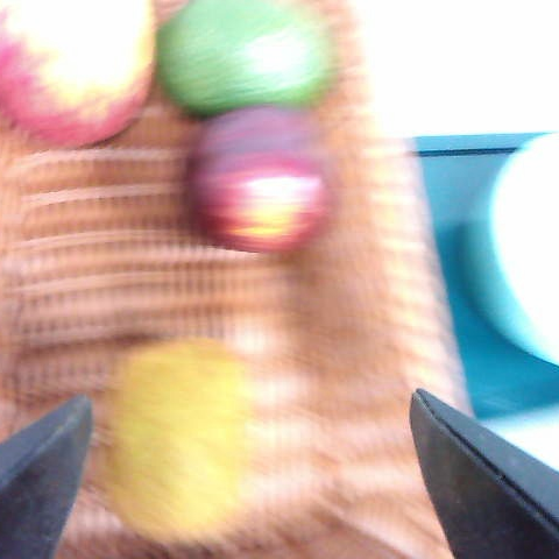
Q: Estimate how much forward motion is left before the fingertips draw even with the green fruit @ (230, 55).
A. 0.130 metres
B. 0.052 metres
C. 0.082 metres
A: A. 0.130 metres
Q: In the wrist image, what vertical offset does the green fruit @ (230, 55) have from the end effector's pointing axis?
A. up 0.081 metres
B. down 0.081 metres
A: A. up 0.081 metres
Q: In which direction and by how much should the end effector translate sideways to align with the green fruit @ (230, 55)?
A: left 0.011 metres
